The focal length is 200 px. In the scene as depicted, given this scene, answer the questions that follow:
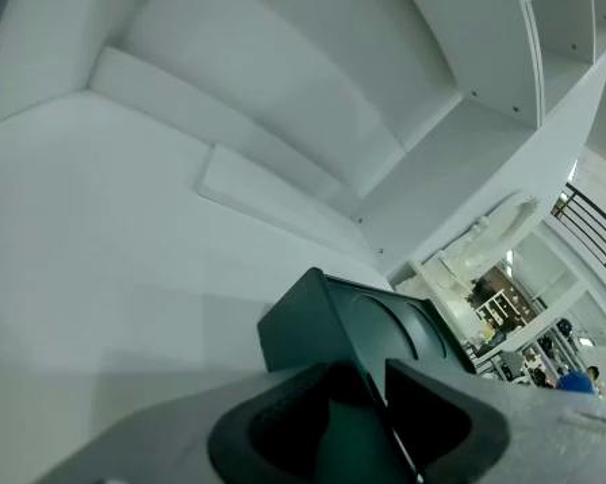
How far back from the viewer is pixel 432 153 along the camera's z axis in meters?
0.440

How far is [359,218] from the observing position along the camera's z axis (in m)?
0.579

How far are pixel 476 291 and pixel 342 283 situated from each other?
548.5 cm

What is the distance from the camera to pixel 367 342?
0.424 feet

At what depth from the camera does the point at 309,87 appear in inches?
15.00

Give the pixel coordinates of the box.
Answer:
(364, 321)

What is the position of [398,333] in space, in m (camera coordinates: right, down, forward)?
(0.086, 0.086, 0.164)

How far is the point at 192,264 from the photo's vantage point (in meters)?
0.179

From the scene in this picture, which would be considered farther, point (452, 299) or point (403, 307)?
point (452, 299)

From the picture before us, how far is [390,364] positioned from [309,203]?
1.321ft

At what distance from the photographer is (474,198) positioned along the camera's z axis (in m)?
0.337

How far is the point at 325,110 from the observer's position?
0.419 meters

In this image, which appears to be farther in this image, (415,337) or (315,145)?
(315,145)

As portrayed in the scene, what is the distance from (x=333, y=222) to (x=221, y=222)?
0.916 feet

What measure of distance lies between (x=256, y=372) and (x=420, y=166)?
21.71 inches

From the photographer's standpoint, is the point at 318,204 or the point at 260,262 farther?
the point at 318,204

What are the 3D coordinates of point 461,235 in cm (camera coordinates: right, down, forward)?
(83.1, -4.9, 87.4)

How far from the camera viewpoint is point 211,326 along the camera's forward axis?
147mm
